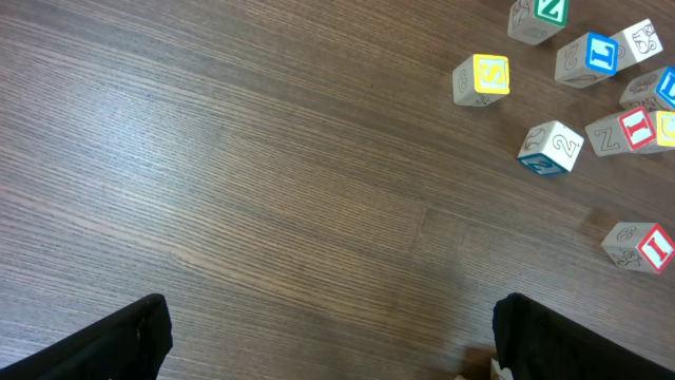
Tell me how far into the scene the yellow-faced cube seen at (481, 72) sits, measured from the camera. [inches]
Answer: From the viewpoint of this photo, the yellow-faced cube seen at (481, 72) is 9.9 in away.
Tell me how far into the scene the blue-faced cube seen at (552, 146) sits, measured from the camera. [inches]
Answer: From the viewpoint of this photo, the blue-faced cube seen at (552, 146) is 10.2 in away.
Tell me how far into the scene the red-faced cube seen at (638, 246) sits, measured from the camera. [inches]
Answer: From the viewpoint of this photo, the red-faced cube seen at (638, 246) is 10.5 in away.
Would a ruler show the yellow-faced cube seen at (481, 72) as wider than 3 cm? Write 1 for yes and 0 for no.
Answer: 1
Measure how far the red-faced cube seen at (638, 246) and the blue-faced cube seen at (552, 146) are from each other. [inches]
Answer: The distance separating the red-faced cube seen at (638, 246) and the blue-faced cube seen at (552, 146) is roughly 4.2 in.
